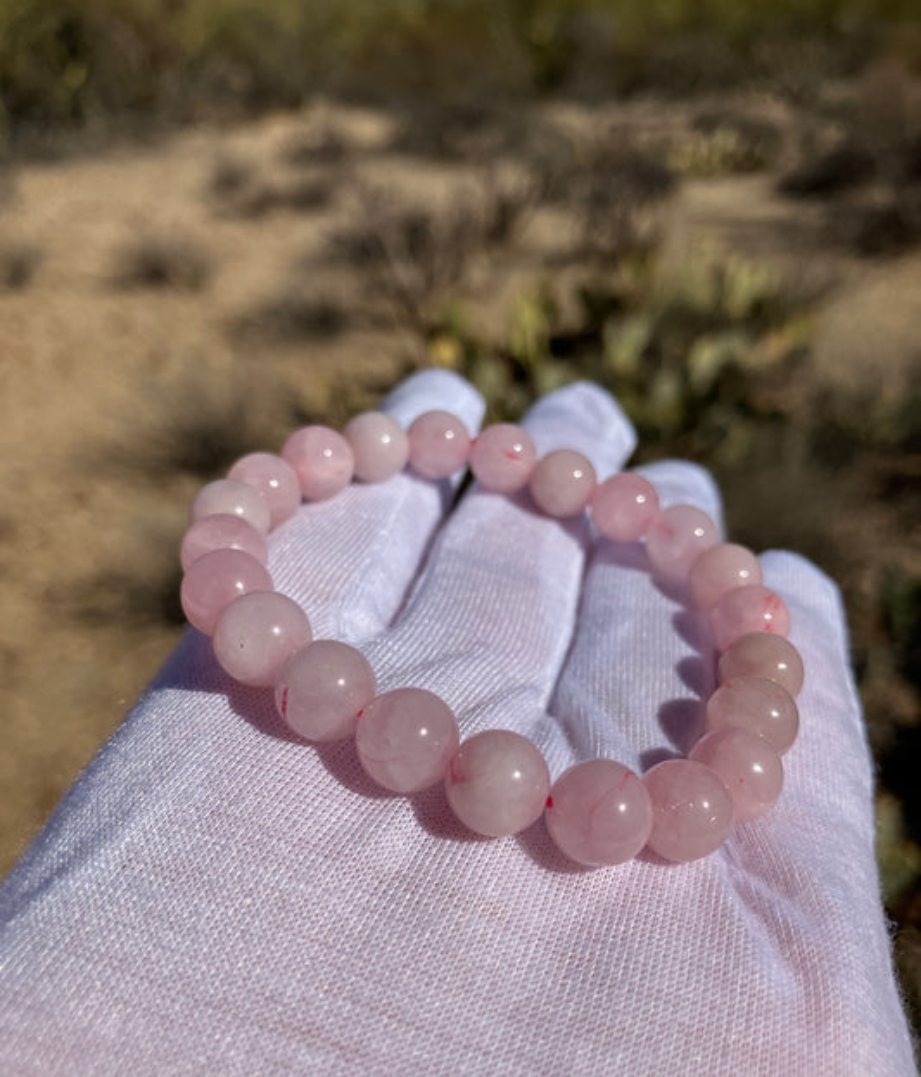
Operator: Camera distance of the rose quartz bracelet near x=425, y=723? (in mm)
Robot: about 106mm
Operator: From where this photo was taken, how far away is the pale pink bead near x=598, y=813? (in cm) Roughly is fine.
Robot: about 10cm
